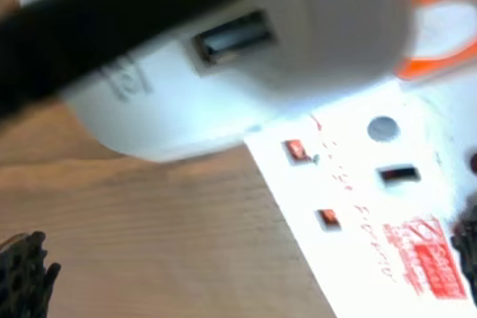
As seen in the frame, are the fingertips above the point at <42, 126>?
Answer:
no
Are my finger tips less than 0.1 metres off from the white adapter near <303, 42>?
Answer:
yes
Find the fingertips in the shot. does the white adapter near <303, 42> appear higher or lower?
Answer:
higher
